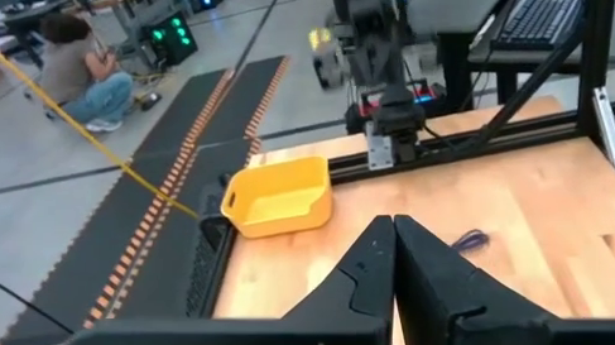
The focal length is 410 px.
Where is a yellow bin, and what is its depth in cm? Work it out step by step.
Location: (278, 199)
Edge pixels: (222, 208), (330, 189)
Size in pixels = sqrt((330 - 222)^2 + (208 - 189)^2) = 110 px
Physical size ≈ 21.3 cm
Distance from the camera = focal length * physical size / size in pixels = 410 * 21.3 / 110 = 79.4 cm
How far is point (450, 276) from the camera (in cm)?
7.0
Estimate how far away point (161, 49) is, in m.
4.553
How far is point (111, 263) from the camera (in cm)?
214.5
